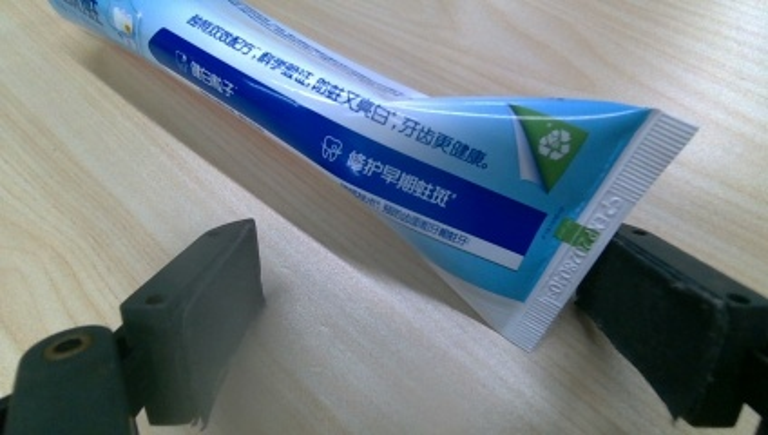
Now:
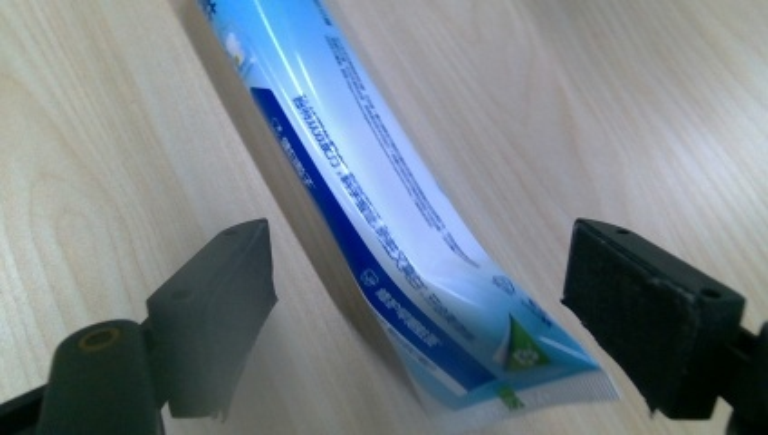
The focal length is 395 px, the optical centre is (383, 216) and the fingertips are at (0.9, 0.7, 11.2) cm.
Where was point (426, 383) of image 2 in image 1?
[466, 270]
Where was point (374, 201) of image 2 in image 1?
[299, 64]
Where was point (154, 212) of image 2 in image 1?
[97, 238]
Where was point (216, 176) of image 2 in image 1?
[157, 181]
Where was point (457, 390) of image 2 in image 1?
[509, 260]
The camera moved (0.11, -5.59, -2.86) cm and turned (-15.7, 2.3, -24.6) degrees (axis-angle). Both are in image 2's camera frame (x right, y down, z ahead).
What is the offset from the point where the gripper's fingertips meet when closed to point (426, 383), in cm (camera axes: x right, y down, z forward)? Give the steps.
Same point in image 1: (466, 270)
Lens distortion: small
Without the rotation = (466, 270) rotated by (15.7, -2.3, 24.6) degrees = (442, 190)
Shift in y = 190 - 383 = -193 px
Pixels from centre = 190 - 216 = -26 px
Depth = (focal length × move down - pixels from centre × move ahead) / shift = (395 × (-5.59) - (-26) × (-2.86)) / (-193) = (-2208.05 - 74.36) / (-193) = -2282.41 / (-193) = 11.8 cm
Right of the camera = (x - centre x) × depth / focal length = (426 - 383) × 11.8 / 395 = 1.3 cm
Down from the camera = (y - centre y) × depth / focal length = (383 - 216) × 11.8 / 395 = 5.0 cm
Offset = (right, down, depth) - fingertips = (1.3, 5.0, 11.8) - (0.9, 0.7, 11.2) = (0.4, 4.3, 0.6) cm
If I closed now, would that point be between the fingertips? no
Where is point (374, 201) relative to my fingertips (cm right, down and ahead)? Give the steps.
Same point in image 1: (299, 64)
Lens distortion: small
Without the rotation = (299, 64) rotated by (15.7, -2.3, 24.6) degrees = (376, -108)
Shift in y = -108 - 201 = -309 px
Pixels from centre = -108 - 216 = -324 px
Depth = (focal length × move down - pixels from centre × move ahead) / shift = (395 × (-5.59) - (-324) × (-2.86)) / (-309) = (-2208.05 - 926.64) / (-309) = -3134.69 / (-309) = 10.1 cm
Right of the camera = (x - centre x) × depth / focal length = (374 - 383) × 10.1 / 395 = -0.2 cm
Down from the camera = (y - centre y) × depth / focal length = (201 - 216) × 10.1 / 395 = -0.4 cm
Offset = (right, down, depth) - fingertips = (-0.2, -0.4, 10.1) - (0.9, 0.7, 11.2) = (-1.1, -1.1, -1.1) cm
If I closed now, would that point be between the fingertips? maybe
